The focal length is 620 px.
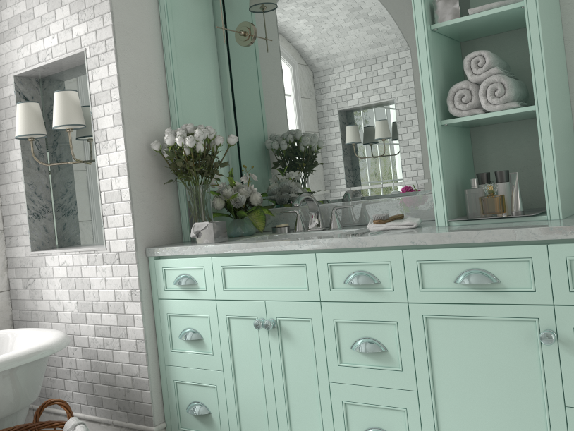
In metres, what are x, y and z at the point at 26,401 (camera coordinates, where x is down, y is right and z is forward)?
(0.88, -1.23, 2.94)

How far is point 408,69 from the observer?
3179mm

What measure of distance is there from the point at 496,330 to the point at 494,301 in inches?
4.2

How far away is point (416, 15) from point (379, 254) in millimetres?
1038

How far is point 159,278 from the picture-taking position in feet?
10.8

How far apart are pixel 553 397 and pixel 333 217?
1.38 meters

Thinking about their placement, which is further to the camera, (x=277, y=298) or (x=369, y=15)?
(x=369, y=15)

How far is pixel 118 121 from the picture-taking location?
10.7ft

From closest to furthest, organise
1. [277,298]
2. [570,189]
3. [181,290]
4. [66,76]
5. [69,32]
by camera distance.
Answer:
[570,189], [277,298], [181,290], [69,32], [66,76]

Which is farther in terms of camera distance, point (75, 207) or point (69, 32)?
point (75, 207)

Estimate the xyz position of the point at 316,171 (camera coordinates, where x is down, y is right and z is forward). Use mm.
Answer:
(-251, 165, 3532)

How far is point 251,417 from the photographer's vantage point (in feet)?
9.91

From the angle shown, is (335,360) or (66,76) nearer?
(335,360)

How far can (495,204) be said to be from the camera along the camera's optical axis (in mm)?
13183

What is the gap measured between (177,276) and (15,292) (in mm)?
1359

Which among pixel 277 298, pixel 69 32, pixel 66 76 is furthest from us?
pixel 66 76

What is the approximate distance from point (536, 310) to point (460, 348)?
1.06 ft

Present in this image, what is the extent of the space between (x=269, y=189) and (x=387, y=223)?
1053 mm

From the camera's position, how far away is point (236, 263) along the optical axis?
2.98 m

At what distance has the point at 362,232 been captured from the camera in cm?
285

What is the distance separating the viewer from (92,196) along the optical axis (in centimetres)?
370

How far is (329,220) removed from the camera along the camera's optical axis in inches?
138

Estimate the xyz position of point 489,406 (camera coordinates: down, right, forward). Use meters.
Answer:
(0.71, 0.75, 2.38)
